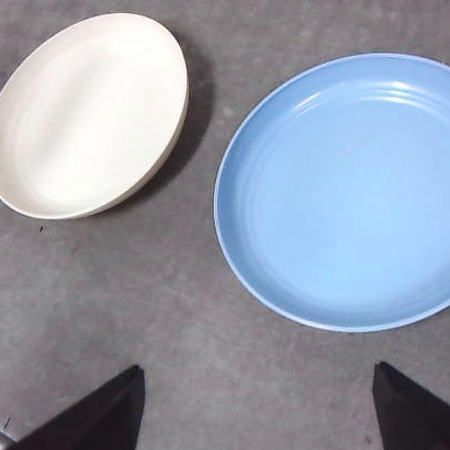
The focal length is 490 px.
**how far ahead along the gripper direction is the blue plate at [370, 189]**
23.6 cm.

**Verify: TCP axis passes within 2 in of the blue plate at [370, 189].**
No.

